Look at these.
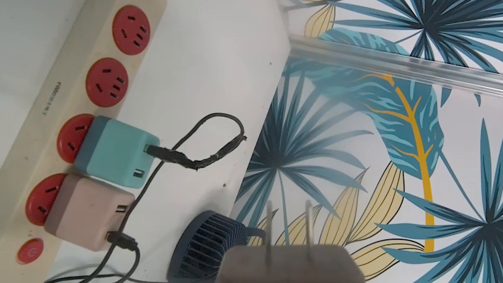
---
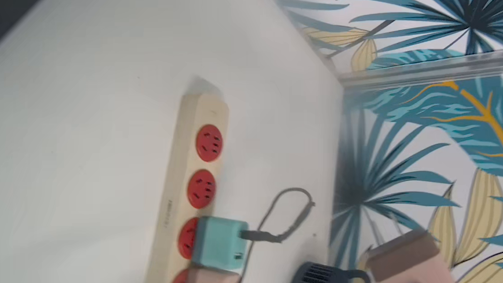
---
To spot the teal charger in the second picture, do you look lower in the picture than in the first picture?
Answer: Yes
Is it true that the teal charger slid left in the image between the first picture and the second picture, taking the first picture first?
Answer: No
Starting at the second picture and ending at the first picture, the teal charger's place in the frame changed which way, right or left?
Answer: Left
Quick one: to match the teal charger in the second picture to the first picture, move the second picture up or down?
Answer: Up
